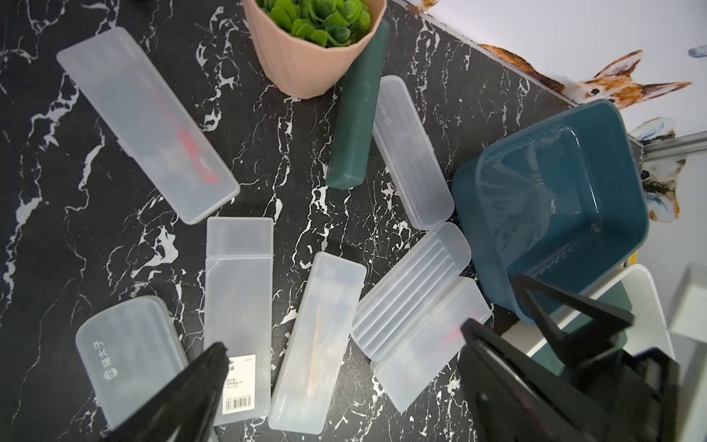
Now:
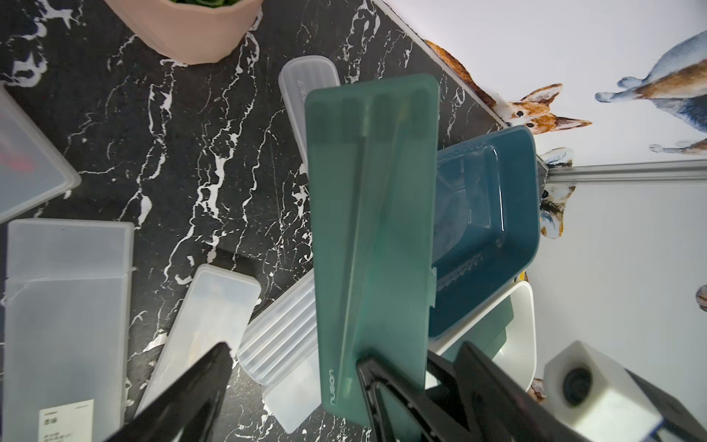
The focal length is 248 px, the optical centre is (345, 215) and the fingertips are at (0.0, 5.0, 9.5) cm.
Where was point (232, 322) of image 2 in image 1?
[345, 301]
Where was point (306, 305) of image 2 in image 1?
[402, 290]
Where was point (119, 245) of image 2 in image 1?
[268, 234]
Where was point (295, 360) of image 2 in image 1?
[398, 339]
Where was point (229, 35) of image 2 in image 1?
[341, 68]
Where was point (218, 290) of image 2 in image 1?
[332, 273]
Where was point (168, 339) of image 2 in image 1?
[298, 314]
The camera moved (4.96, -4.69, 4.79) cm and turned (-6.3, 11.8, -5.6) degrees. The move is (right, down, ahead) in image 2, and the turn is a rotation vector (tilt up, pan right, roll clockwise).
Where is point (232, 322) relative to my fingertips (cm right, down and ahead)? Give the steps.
Match in image 1: (345, 301)
Lens distortion: small
With the camera's turn undone = (345, 301) rotated by (6.3, -11.8, 5.6) degrees = (287, 270)
Disparity in x = 287 - 232 = 55 px
Pixels from centre = 287 - 345 = -58 px
Depth = (focal length * move right - pixels from centre * move ahead) / disparity = (248 * 4.96 - (-58) * 4.79) / 55 = (1230.08 - (-277.82)) / 55 = 1507.9 / 55 = 27.4 cm
Right of the camera ~ -12.6 cm
Down from the camera ~ 11.1 cm
Offset = (right, down, depth) - fingertips = (-12.6, 11.1, 27.4) - (0.0, 5.0, 9.5) = (-12.6, 6.1, 17.9) cm
Between the fingers? no
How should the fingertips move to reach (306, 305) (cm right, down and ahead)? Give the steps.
Match in image 1: (402, 290)
Lens distortion: small
With the camera's turn undone = (402, 290) rotated by (6.3, -11.8, 5.6) degrees = (343, 262)
Disparity in y = 262 - 305 = -43 px
Pixels from centre = 262 - 215 = 47 px
Depth = (focal length * move down - pixels from centre * move ahead) / disparity = (248 * (-4.69) - 47 * 4.79) / (-43) = (-1163.12 - 225.13) / (-43) = -1388.25 / (-43) = 32.3 cm
Right of the camera ~ -5.0 cm
Down from the camera ~ 11.0 cm
Offset = (right, down, depth) - fingertips = (-5.0, 11.0, 32.3) - (0.0, 5.0, 9.5) = (-5.0, 6.0, 22.8) cm
Between the fingers? no
